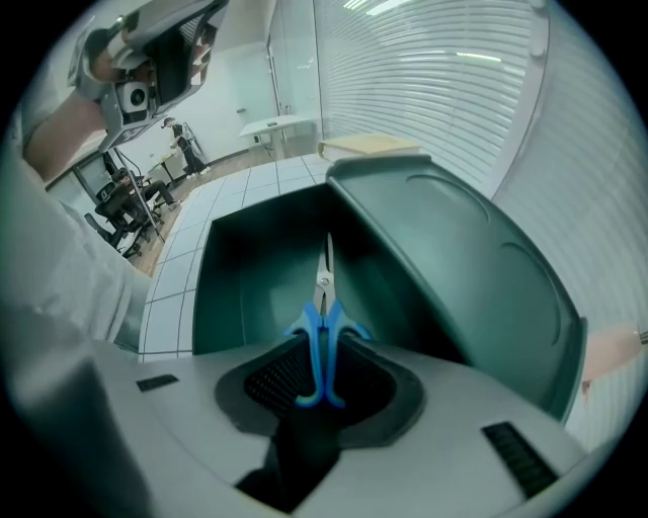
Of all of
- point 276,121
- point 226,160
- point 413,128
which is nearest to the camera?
point 413,128

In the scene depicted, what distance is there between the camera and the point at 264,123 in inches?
42.85

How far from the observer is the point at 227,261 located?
13.1 cm

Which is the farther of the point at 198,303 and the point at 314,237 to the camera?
the point at 314,237

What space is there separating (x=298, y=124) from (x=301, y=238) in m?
1.32

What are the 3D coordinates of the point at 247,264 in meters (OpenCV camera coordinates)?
(-0.084, 0.006, 0.156)

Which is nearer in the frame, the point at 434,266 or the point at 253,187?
the point at 434,266

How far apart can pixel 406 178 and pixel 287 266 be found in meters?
0.14

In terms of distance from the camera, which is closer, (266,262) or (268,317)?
(268,317)

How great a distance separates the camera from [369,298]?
132 mm

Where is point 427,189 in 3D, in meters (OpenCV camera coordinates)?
(0.092, -0.062, 0.114)

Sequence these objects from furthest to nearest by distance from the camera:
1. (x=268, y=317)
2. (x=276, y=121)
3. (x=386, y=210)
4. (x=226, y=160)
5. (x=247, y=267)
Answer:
1. (x=226, y=160)
2. (x=276, y=121)
3. (x=247, y=267)
4. (x=268, y=317)
5. (x=386, y=210)

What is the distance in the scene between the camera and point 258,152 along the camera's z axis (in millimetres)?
2257

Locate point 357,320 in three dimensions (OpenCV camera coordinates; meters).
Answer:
(0.028, 0.053, 0.124)

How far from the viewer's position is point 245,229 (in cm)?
14.1

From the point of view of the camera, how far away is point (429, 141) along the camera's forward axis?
312 mm

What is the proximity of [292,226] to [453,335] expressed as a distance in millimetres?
157

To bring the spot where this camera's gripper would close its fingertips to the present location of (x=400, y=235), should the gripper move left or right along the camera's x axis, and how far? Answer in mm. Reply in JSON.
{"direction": "right", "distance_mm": 52}

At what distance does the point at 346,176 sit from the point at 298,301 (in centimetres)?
11.9

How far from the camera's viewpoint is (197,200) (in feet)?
0.87

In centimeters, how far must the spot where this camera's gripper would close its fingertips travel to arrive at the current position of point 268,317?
4.6

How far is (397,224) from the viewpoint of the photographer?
0.292 ft

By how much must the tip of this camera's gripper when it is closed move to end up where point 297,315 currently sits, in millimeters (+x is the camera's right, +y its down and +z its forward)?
(-17, -5, 19)

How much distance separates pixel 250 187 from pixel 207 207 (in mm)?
93

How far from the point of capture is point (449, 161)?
28.9 cm

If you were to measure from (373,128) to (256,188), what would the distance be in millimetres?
555

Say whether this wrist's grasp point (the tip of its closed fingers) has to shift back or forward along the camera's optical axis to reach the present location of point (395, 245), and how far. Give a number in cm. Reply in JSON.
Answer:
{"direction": "back", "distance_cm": 2.7}
